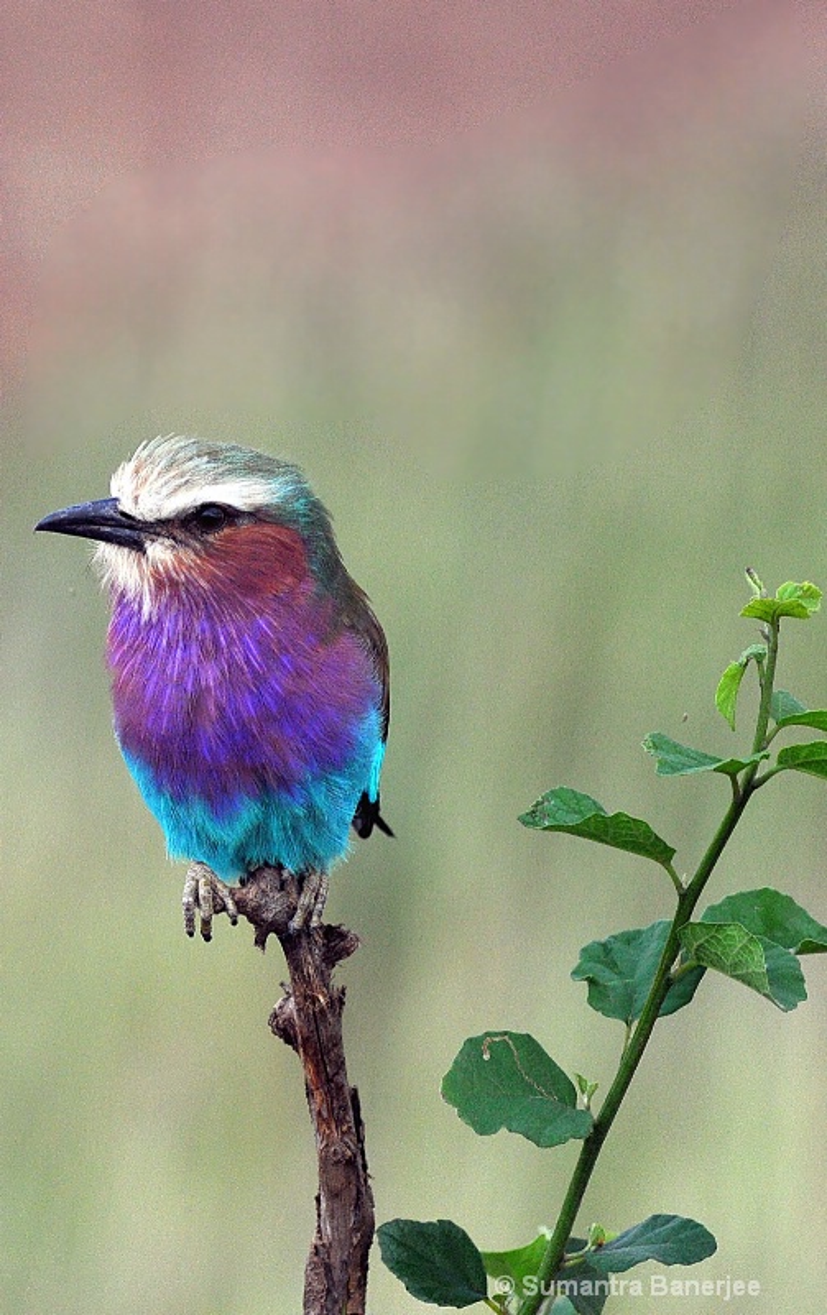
For my lab report, what is the width of the lilac-breasted roller near 239,663 in centimeters?

9.5

how long is the green leaf near 595,824 actually, not in the image
(Unit: centimeters)

3.8

Judging from the image, how far is the green leaf near 595,824 from the lilac-breasted roller near 239,663 in centimeters?

24.0

how far away is the green leaf near 595,824 from the camera in this shot
(Unit: centimeters)

64.4

